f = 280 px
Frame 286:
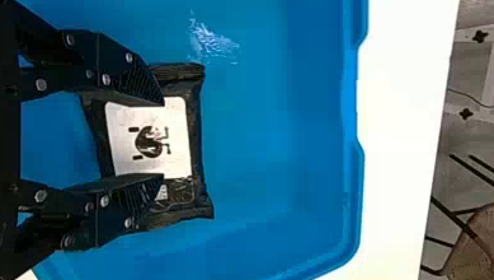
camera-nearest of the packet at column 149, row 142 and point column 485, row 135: The packet at column 149, row 142
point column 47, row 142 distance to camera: 0.206m
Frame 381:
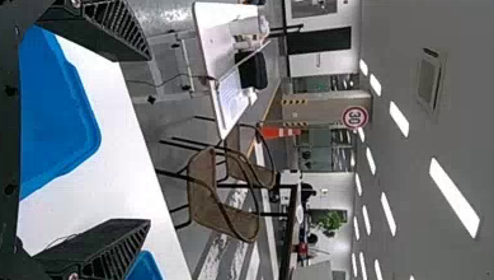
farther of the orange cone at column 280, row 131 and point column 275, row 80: Point column 275, row 80
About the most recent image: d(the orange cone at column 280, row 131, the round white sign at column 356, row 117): 1.402m
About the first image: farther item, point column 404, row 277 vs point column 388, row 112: Point column 404, row 277
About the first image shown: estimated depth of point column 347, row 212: 0.248m
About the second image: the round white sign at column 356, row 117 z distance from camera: 4.949m
